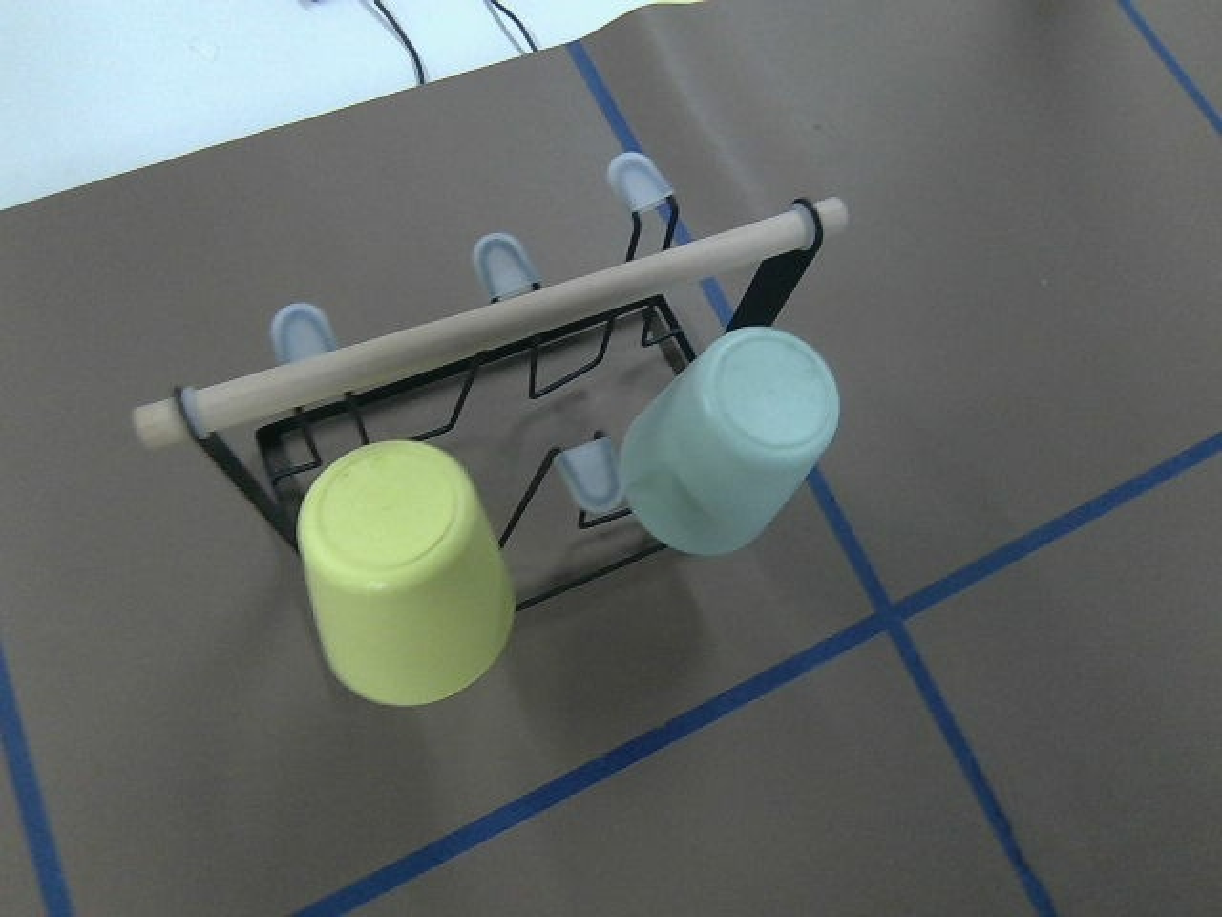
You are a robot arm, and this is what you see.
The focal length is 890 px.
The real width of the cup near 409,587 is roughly 6.4 cm.
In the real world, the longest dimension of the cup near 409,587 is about 9.8 cm.
